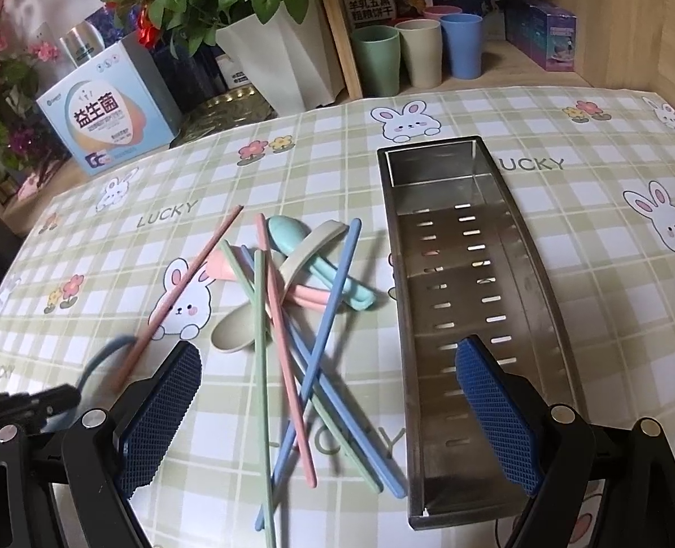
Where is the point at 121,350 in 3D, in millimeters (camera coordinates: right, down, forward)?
(-202, 75, 278)

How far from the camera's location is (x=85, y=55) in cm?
49.5

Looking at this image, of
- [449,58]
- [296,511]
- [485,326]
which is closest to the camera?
[296,511]

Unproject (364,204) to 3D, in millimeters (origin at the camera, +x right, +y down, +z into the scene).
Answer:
(25, -64, 318)

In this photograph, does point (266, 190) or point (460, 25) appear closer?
point (266, 190)

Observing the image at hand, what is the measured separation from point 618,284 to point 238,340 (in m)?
0.29

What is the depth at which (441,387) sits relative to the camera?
8.05 inches

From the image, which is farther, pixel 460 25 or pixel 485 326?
pixel 460 25

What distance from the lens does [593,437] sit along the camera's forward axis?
6.0cm

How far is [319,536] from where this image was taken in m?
0.16

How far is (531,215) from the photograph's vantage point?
0.870 ft

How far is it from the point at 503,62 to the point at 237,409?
2.200 feet

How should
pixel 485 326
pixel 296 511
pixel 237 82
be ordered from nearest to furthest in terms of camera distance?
pixel 296 511 → pixel 485 326 → pixel 237 82

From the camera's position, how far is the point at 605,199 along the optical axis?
0.25 metres

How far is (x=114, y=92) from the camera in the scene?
48.8 centimetres

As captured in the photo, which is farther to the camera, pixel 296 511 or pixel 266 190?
pixel 266 190

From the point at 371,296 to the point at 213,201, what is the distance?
9.42 inches

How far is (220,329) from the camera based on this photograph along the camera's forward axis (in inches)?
9.82

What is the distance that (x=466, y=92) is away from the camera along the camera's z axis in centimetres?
41.0

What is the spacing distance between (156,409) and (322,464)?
0.469 ft

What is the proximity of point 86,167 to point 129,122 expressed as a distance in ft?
0.62

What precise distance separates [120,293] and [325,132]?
12.22 inches

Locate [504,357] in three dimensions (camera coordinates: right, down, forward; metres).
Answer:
(0.108, 0.055, 0.204)
